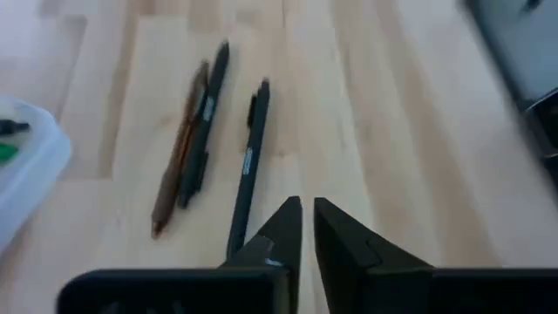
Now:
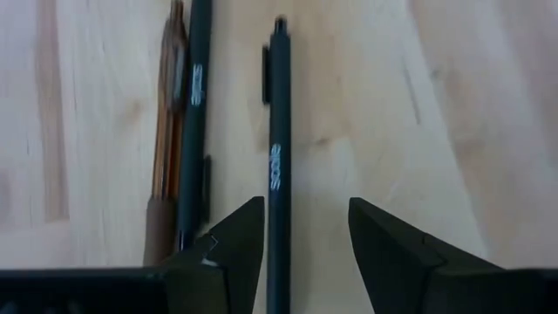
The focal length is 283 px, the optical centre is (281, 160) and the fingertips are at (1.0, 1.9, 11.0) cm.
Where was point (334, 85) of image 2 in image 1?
[293, 123]
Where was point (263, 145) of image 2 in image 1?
[243, 150]
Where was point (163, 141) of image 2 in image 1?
[181, 138]
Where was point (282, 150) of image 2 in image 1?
[254, 153]
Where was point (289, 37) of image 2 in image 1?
[269, 92]
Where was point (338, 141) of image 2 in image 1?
[290, 156]
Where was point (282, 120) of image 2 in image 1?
[256, 138]
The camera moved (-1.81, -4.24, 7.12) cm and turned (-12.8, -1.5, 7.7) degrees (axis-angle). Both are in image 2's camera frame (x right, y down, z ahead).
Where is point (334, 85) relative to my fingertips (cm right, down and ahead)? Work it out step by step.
In image 1: (293, 123)
Lens distortion: small
Without the rotation = (293, 123) rotated by (12.8, 1.5, -7.7) degrees = (292, 54)
Parallax in x = 292 - 334 = -42 px
Pixels from centre = 292 - 281 = 11 px
Depth = (focal length * move right - pixels from centre * move ahead) / parallax = (283 * (-1.81) - 11 * 7.12) / (-42) = (-512.23 - 78.32) / (-42) = -590.55 / (-42) = 14.1 cm
Right of the camera = (x - centre x) * depth / focal length = (334 - 281) * 14.1 / 283 = 2.6 cm
Down from the camera = (y - centre y) * depth / focal length = (85 - 160) * 14.1 / 283 = -3.7 cm
From the fingertips = (right, down, depth) - fingertips = (2.6, -3.7, 14.1) - (1.0, 1.9, 11.0) = (1.6, -5.6, 3.1) cm
Between the fingers? no
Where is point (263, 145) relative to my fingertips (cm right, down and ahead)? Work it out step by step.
In image 1: (243, 150)
Lens distortion: small
Without the rotation = (243, 150) rotated by (12.8, 1.5, -7.7) degrees = (244, 90)
Parallax in y = 90 - 145 = -55 px
Pixels from centre = 90 - 160 = -70 px
Depth = (focal length * move down - pixels from centre * move ahead) / parallax = (283 * (-4.24) - (-70) * 7.12) / (-55) = (-1199.92 - (-498.4)) / (-55) = -701.52 / (-55) = 12.8 cm
Right of the camera = (x - centre x) * depth / focal length = (263 - 281) * 12.8 / 283 = -0.8 cm
Down from the camera = (y - centre y) * depth / focal length = (145 - 160) * 12.8 / 283 = -0.7 cm
From the fingertips = (right, down, depth) - fingertips = (-0.8, -0.7, 12.8) - (1.0, 1.9, 11.0) = (-1.8, -2.6, 1.8) cm
Between the fingers? no
